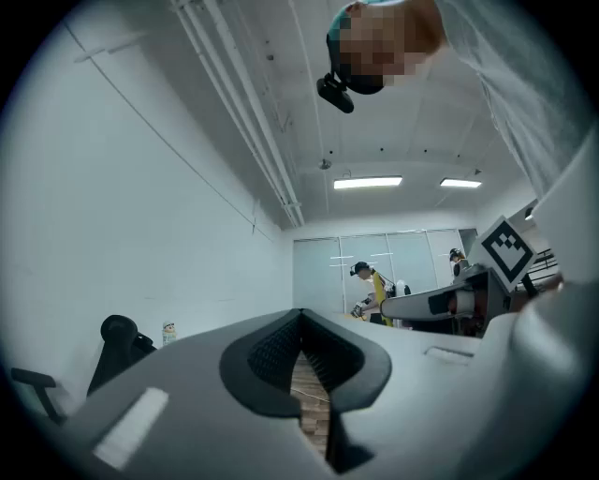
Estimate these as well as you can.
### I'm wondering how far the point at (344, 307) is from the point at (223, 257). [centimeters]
246.2 centimeters

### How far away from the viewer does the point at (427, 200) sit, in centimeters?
319.2 centimeters

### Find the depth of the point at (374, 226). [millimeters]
3266 millimeters

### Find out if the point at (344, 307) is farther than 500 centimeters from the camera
nope

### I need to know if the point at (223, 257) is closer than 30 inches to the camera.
nope

